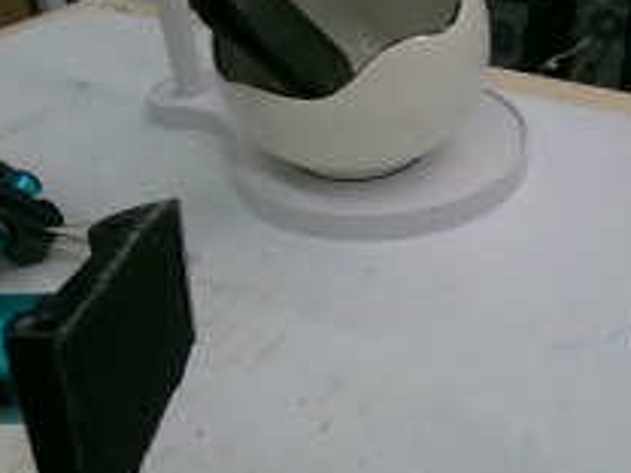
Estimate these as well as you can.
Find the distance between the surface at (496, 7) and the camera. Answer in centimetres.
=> about 150.4 cm
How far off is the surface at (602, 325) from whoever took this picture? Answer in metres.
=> about 0.250 m
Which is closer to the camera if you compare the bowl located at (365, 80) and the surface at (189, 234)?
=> the bowl located at (365, 80)
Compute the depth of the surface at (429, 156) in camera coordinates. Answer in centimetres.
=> about 34.4 cm
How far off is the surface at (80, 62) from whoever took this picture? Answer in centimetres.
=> about 55.6 cm
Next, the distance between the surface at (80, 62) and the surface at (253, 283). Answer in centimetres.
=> about 34.3 cm
